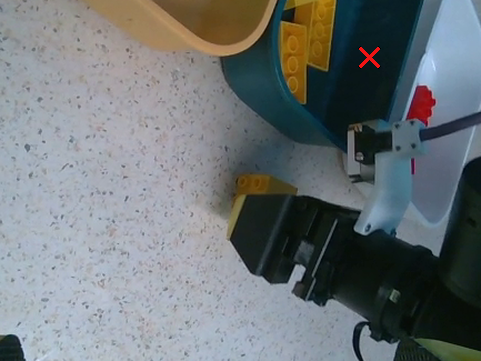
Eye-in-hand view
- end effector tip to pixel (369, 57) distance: 38.7 cm
